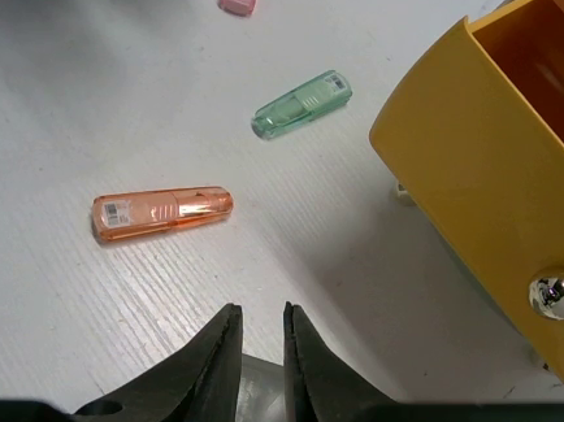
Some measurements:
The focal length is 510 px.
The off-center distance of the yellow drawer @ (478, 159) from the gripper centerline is 9 cm right.
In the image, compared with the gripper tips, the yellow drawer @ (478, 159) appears higher.
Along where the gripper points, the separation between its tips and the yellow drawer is 9 cm.
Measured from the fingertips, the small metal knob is 13 cm away.
